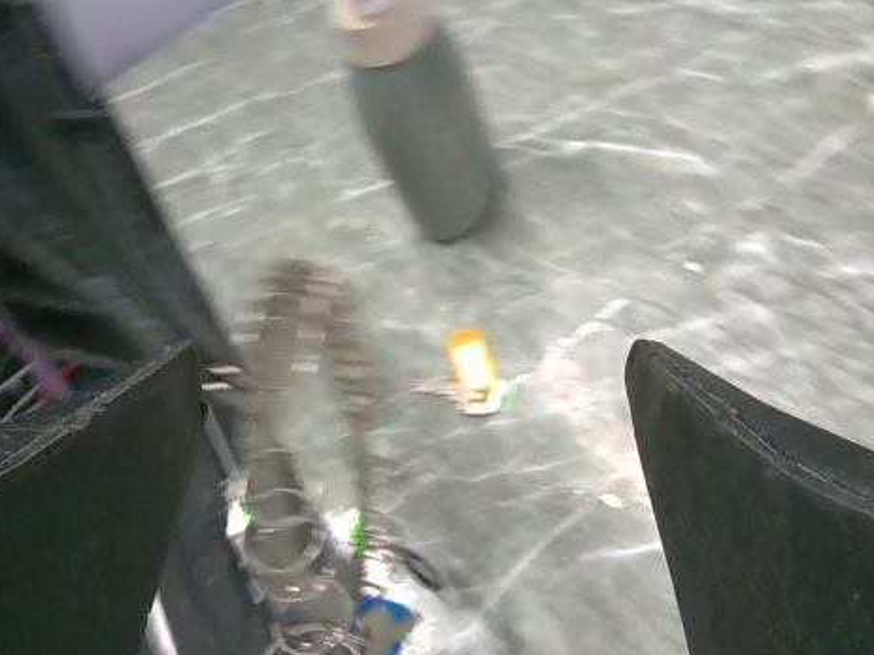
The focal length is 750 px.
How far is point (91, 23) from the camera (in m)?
0.694
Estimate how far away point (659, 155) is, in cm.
47.5
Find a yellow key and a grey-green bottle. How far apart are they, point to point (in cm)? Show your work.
Yellow key: at (472, 365), depth ~ 43.2 cm
Grey-green bottle: at (416, 129), depth ~ 40.2 cm
Gap across the image ~ 13.5 cm
Depth gap = 43.2 - 40.2 = 3.0 cm
Straight-line distance = sqrt(gap across the image**2 + depth gap**2) = sqrt(13.5**2 + 3.0**2) = 13.8 cm
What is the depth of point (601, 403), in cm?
40.1
